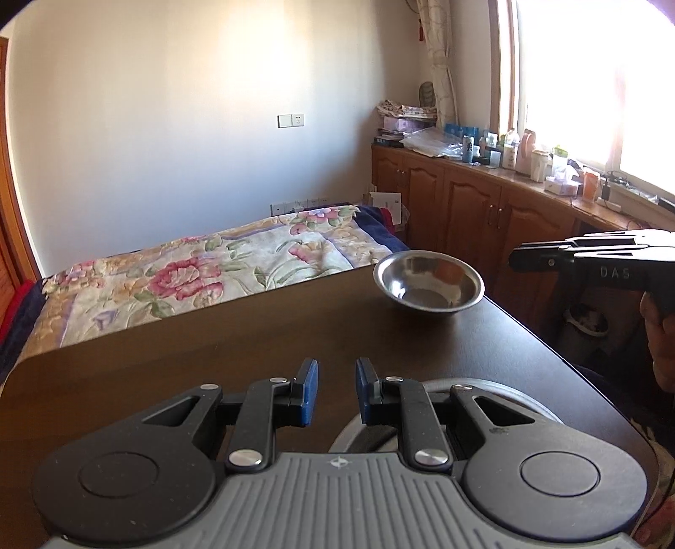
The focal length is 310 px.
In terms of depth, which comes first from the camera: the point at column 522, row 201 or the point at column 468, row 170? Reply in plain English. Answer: The point at column 522, row 201 is closer.
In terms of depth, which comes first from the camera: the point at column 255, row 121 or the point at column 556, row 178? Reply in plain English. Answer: The point at column 556, row 178 is closer.
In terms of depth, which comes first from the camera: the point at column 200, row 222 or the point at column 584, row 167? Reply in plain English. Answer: The point at column 584, row 167 is closer.
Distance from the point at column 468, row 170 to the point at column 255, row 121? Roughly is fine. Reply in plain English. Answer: Best guess: 1.3 metres.
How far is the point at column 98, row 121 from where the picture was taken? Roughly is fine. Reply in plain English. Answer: 1.3 metres or so.
